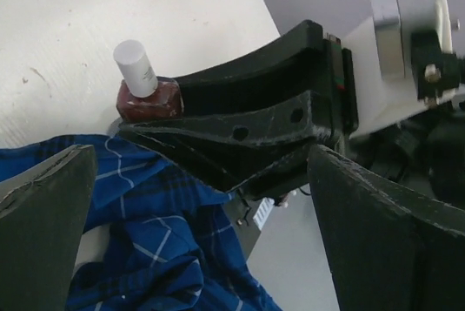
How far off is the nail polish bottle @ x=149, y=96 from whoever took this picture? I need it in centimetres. 21.0 centimetres
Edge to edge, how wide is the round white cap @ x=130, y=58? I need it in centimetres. 1.4 centimetres
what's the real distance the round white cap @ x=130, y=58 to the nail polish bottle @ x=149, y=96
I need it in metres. 0.031 metres
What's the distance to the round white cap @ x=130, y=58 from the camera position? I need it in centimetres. 18.4 centimetres
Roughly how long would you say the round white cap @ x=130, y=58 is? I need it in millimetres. 32 millimetres
